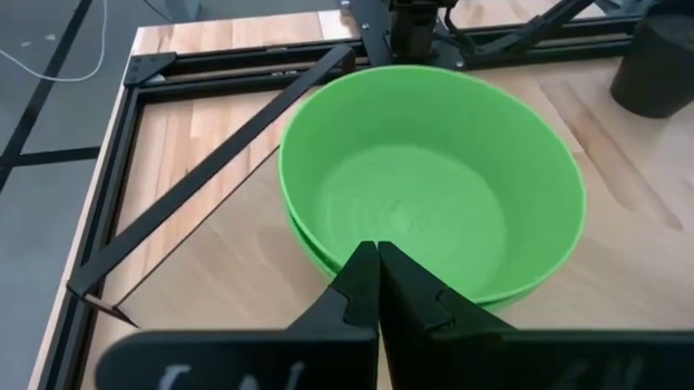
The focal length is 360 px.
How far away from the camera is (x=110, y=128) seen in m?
0.438

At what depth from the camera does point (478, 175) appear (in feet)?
0.614

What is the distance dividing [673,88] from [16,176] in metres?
1.963

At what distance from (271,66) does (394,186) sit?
1.248ft

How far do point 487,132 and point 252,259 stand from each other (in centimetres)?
13.3

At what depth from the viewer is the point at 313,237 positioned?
4.99 inches

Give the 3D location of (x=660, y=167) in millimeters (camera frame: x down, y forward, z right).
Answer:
(-32, 413, 361)

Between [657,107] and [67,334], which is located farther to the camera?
[657,107]

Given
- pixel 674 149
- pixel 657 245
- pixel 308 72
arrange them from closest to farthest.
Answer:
1. pixel 308 72
2. pixel 657 245
3. pixel 674 149

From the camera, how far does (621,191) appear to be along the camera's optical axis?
0.391 m

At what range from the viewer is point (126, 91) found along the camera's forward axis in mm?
451

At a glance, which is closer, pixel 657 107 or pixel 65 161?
pixel 657 107

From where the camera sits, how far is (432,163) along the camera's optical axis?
7.50 inches

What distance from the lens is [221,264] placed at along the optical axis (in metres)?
0.179

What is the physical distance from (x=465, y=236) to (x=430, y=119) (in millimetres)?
63

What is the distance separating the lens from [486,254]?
0.544 ft

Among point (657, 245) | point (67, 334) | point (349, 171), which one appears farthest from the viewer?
point (657, 245)

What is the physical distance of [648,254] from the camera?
0.345 m

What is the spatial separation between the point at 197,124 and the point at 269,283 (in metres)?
0.328

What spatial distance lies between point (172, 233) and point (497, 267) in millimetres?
307

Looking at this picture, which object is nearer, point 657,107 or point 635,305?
point 635,305

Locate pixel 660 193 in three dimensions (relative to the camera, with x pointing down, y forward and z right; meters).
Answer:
(-0.002, 0.391, 0.343)

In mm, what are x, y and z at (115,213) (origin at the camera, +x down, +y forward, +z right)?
(19, 367, -238)
